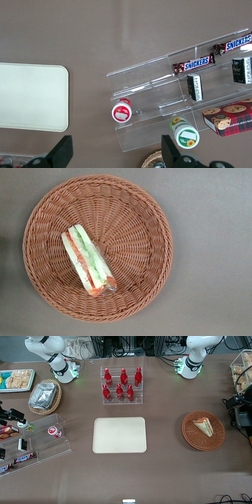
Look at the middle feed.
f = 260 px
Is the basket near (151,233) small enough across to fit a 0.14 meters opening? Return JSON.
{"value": false}
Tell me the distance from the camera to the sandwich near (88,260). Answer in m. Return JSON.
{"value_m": 0.48}
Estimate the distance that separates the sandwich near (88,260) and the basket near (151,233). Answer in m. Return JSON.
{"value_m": 0.15}
